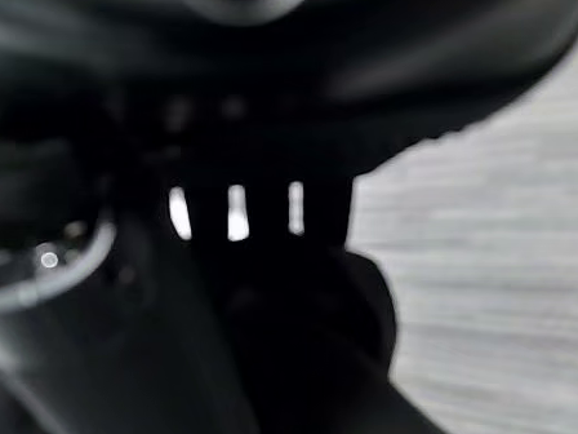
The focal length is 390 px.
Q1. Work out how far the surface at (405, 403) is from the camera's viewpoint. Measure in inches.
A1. Approximately 6.1 inches

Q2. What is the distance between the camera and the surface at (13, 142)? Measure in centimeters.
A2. Approximately 6.5 centimeters

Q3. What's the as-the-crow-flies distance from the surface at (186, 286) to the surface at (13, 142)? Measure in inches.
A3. Approximately 1.8 inches

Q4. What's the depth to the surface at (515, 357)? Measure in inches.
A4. Approximately 26.6 inches

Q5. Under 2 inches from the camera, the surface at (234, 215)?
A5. No

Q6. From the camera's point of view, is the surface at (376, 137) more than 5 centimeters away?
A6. Yes

